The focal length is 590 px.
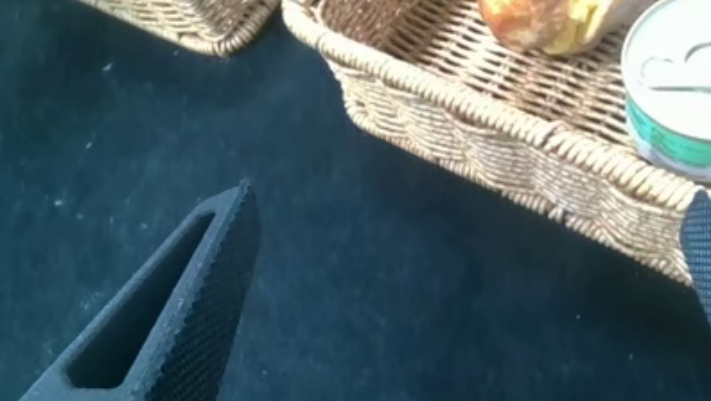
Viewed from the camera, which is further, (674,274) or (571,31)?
(571,31)

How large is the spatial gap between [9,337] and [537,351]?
0.267 meters

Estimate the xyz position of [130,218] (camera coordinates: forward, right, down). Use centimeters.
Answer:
(32.2, -11.7, 1.0)

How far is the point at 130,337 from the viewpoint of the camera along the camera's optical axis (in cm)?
9.0

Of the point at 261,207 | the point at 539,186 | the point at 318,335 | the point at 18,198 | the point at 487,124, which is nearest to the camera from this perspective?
the point at 487,124

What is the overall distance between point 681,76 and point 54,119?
1.151 feet

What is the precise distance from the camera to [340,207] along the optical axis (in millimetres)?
274

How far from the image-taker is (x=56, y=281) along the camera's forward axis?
32.2 cm

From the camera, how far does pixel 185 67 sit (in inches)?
14.15

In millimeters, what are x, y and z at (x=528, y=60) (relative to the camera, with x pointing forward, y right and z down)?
(266, 80, -65)

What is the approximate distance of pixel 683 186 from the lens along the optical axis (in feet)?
0.496

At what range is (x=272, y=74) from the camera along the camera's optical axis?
330mm

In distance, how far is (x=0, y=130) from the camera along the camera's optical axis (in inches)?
15.68

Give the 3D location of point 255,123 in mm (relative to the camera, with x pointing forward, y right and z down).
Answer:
(319, -51, -40)

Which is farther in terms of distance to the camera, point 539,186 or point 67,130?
point 67,130

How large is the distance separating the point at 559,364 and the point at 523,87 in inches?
4.90

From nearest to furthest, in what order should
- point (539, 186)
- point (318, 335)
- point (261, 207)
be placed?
point (539, 186) < point (318, 335) < point (261, 207)

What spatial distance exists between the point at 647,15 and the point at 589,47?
0.033 metres

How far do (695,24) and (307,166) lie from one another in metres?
0.178

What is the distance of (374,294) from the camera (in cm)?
24.8

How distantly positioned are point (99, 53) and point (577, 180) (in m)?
0.323

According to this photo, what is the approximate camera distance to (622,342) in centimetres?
20.2
